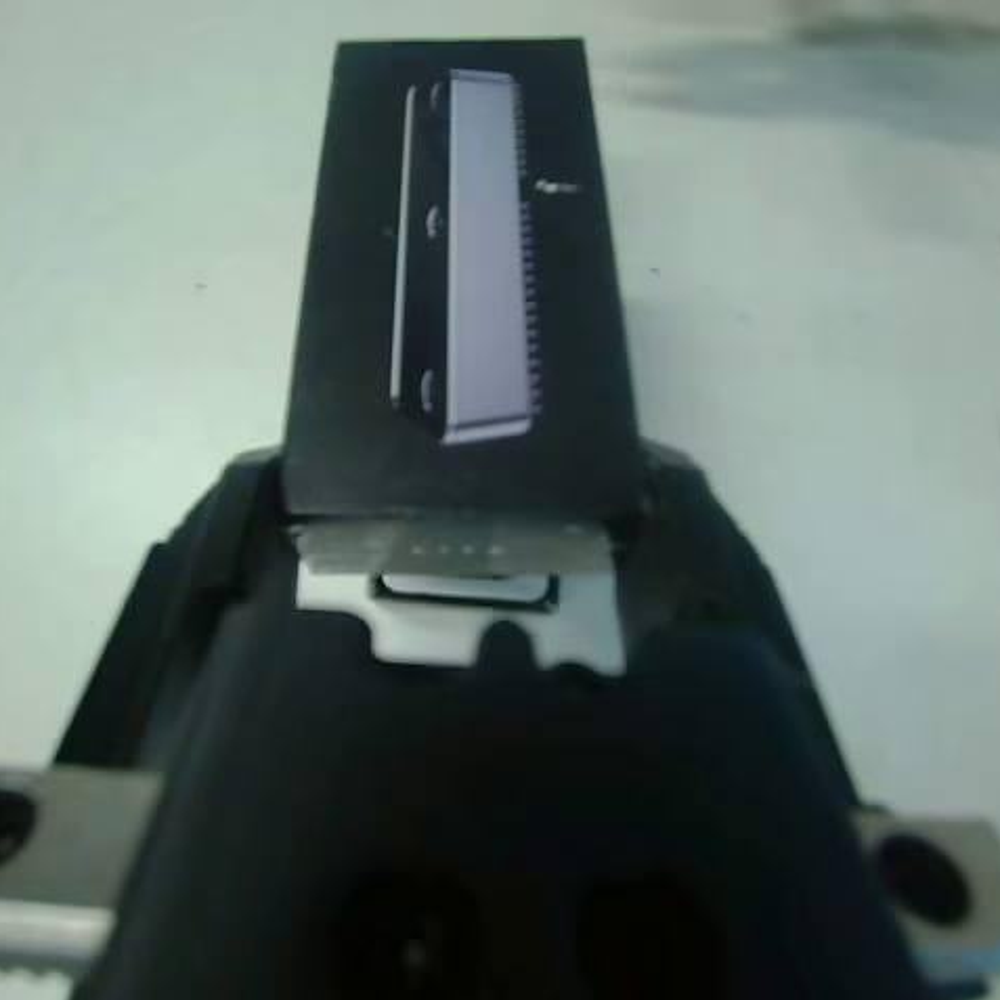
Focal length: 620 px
will need to grip the lid, how wide is it
I need it in cm. A rough figure will do. Spell it out.
five centimetres

How far into the scene is the lid, counting from the camera (cm)? A rough figure will do. Spell it out.
eleven centimetres

